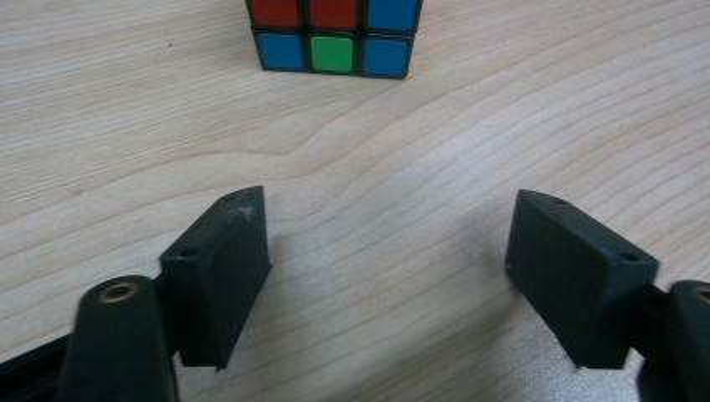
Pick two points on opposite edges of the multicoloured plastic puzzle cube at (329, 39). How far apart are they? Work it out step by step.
True size ≈ 5.5 cm
Edges: (255, 39), (412, 39)
Size in the image = 412 - 255 = 157 px
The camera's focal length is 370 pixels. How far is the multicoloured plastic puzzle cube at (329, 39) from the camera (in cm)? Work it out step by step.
Depth = focal length · true size / size in the image = 370 · 5.5 / 157 = 13.0 cm
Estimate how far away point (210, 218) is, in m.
0.07
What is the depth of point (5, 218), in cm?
11.0
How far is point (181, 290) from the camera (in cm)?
6.3
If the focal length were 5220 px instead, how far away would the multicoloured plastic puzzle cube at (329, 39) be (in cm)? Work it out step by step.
Depth = focal length · true size / size in the image = 5220 · 5.5 / 157 = 182.9 cm
